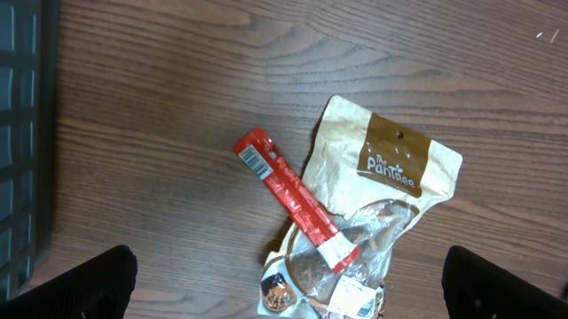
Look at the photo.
approach-axis distance from the gripper tips to the packet at (382,172) = 15.9 cm.
the red stick pack at (255,149) z distance from camera = 26.4 cm.
lateral correction for the red stick pack at (255,149) = Left.
the packet at (382,172) side relative to gripper (left/right) = Right.
